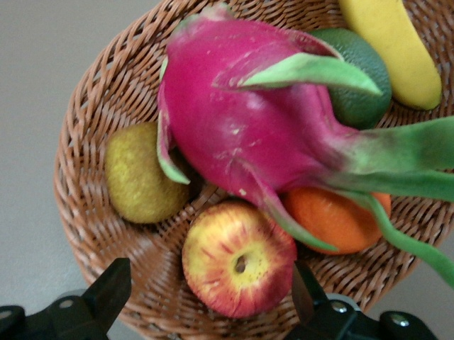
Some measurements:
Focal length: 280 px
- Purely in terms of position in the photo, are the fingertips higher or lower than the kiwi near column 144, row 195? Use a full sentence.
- In the photo, the fingertips appear lower than the kiwi near column 144, row 195.
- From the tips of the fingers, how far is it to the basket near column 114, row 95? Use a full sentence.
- The distance separating the basket from the fingertips is 13.6cm.
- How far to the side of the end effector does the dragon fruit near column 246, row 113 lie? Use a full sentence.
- The sideways correction needed to align the end effector with the dragon fruit is 1.9cm right.
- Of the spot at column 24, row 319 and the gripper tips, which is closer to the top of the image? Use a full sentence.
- The gripper tips are closer to the top edge than the spot at column 24, row 319.
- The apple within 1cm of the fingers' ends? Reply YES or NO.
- NO.
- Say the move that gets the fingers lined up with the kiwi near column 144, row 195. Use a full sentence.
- Before approaching the kiwi near column 144, row 195, the arm must first move 4.2cm left and 4.8cm up.
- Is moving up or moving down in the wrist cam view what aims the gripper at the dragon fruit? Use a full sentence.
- Per the wrist feed, pointing the jaws at the dragon fruit needs a move up.
